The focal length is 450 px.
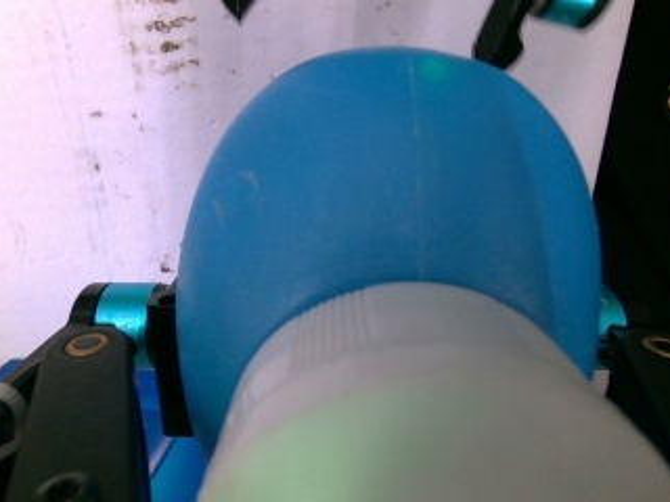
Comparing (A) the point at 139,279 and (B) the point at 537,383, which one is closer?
(B) the point at 537,383

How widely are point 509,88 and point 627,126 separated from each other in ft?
1.03

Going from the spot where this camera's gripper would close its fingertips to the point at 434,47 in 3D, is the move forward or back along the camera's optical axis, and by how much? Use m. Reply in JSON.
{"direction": "forward", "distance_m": 0.127}

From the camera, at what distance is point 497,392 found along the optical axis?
0.181ft

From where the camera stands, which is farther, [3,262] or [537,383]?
[3,262]

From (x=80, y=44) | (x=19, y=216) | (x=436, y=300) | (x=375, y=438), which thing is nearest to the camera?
(x=375, y=438)

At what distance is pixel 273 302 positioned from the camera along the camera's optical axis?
0.08 metres

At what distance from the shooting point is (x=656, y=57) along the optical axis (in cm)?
32.4

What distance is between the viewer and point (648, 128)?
13.35 inches

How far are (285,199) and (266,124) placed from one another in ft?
0.05

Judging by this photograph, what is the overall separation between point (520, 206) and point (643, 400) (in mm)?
38

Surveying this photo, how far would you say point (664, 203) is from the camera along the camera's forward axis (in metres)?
0.35

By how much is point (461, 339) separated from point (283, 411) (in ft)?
0.08

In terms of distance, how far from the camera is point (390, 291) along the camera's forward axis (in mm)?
74

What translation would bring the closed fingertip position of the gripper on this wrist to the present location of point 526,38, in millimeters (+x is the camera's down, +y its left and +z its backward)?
(-115, -95, -124)

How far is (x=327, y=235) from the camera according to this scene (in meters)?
0.08

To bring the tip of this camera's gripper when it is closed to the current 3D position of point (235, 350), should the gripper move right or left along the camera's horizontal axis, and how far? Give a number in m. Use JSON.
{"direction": "left", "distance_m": 0.021}

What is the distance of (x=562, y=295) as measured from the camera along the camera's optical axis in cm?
8.3

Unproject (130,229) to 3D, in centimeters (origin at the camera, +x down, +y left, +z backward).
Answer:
(-1.4, 13.0, -28.0)

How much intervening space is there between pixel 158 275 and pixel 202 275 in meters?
0.22

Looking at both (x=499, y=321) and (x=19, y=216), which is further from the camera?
(x=19, y=216)

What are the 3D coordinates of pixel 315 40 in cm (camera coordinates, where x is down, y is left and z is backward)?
(-11.2, 1.1, -24.0)

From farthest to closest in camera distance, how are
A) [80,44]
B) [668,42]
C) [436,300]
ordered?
1. [668,42]
2. [80,44]
3. [436,300]

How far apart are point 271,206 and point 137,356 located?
0.05 meters

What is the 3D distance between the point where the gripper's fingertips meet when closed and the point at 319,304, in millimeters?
38

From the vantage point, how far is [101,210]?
276 millimetres

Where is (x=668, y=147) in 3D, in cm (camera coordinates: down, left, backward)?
(-7.5, -24.0, -34.0)
